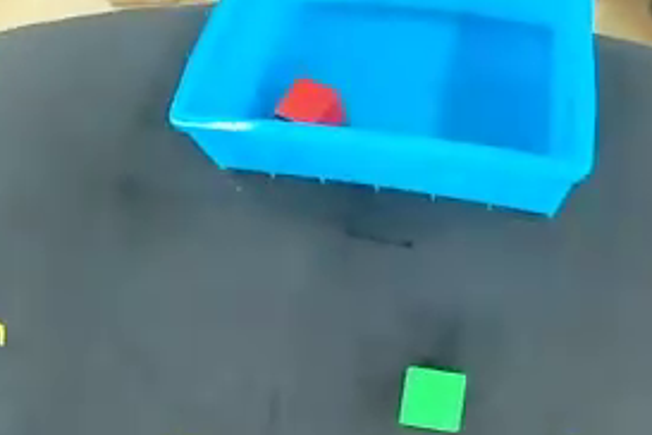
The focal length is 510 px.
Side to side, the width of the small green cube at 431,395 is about 0.029 m.
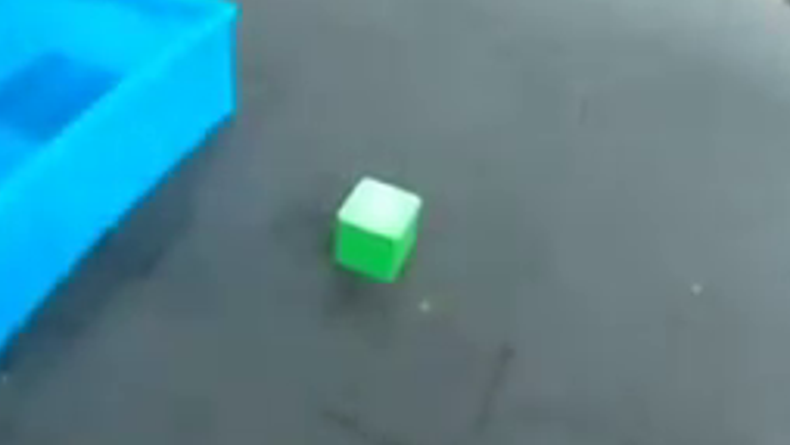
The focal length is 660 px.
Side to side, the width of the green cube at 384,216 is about 0.034 m.
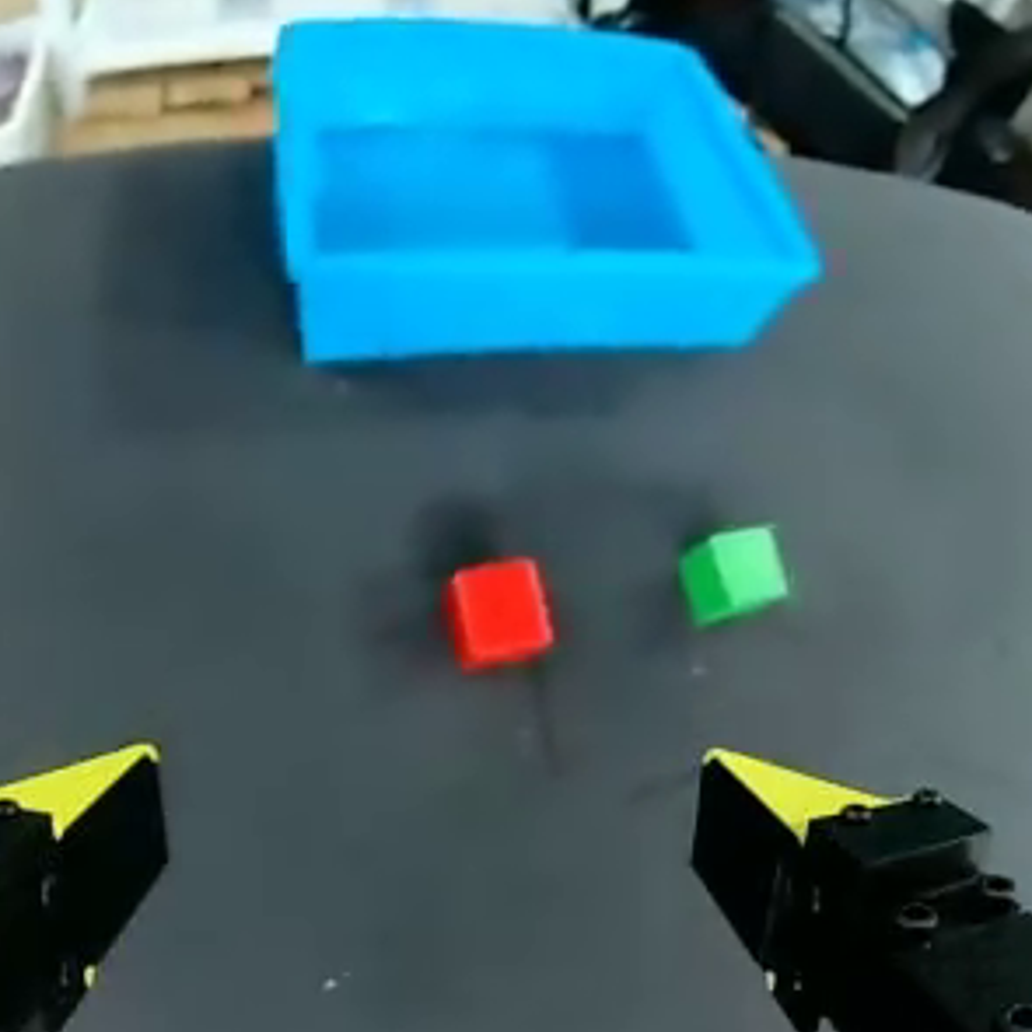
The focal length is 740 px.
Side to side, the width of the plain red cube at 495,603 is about 0.033 m.
